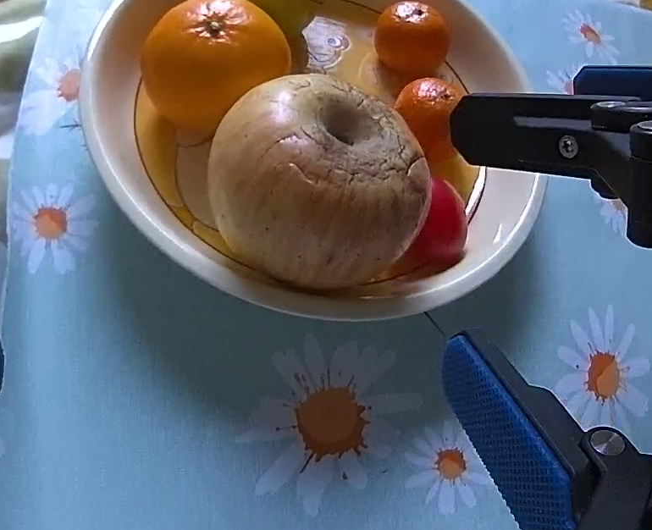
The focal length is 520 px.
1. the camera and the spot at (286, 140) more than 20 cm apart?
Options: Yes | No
No
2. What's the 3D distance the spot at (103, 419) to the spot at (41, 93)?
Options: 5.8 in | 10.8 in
5.8 in
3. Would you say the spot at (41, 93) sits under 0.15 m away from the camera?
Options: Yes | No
No
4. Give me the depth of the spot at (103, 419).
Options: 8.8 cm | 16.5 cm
16.5 cm
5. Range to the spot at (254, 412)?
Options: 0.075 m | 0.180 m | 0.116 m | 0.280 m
0.180 m
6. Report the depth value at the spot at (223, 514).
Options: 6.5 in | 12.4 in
6.5 in
